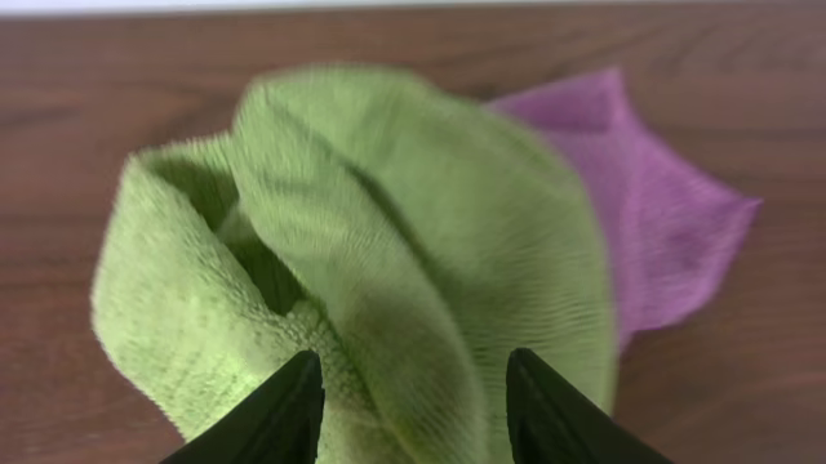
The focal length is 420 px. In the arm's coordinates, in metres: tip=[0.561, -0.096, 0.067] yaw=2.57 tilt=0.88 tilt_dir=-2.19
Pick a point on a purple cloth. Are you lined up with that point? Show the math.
Purple cloth: pixel (658, 221)
Going straight down, the gripper lands at: (397, 402)
Offset right in the picture ~ 0.121 m
Offset up in the picture ~ 0.080 m
Picture right, in the arm's axes = (cos(yaw), sin(yaw)) = (cos(2.57), sin(2.57)) = (-0.841, 0.541)
Picture up, in the arm's axes = (-sin(yaw), cos(yaw)) = (-0.541, -0.841)
Move = offset right * picture right + offset up * picture up = 0.121 * (-0.841, 0.541) + 0.080 * (-0.541, -0.841) = (-0.145, -0.002) m
Goal = tip + move = (0.561, -0.096) + (-0.145, -0.002) = (0.416, -0.098) m
Length of the move = sqrt((-0.145)**2 + (-0.002)**2) = 0.145 m
Lined up (within 0.02 m)? 0.145 >= 0.02, so no
